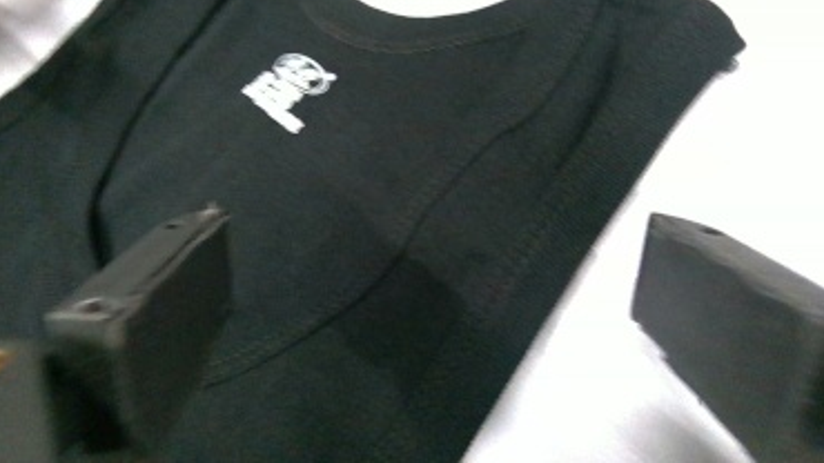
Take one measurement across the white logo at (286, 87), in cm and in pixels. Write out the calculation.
Actual span ≈ 2.3 cm
Opposite edges: (267, 114), (310, 57)
Span in pixels = sqrt((310 - 267)^2 + (114 - 57)^2) = 71 px
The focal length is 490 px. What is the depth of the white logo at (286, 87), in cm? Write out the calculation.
Distance = focal length * actual span / span in pixels = 490 * 2.3 / 71 = 15.9 cm
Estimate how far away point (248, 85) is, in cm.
16.1
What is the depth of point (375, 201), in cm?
12.9
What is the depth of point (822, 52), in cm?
11.4
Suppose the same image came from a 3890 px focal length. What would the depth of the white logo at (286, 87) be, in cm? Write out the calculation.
Distance = focal length * actual span / span in pixels = 3890 * 2.3 / 71 = 126.0 cm
